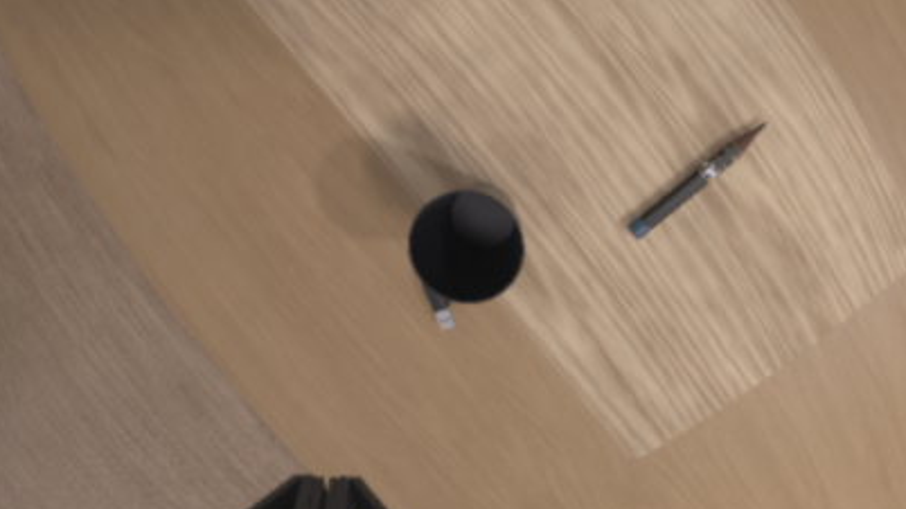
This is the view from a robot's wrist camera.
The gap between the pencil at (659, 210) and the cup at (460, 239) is 60 millimetres.
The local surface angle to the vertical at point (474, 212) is 90°.
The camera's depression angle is 70°.
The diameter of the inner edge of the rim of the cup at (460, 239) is 51 millimetres.
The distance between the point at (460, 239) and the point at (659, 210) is 109 millimetres.
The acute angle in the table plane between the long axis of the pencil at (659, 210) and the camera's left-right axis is 42°.
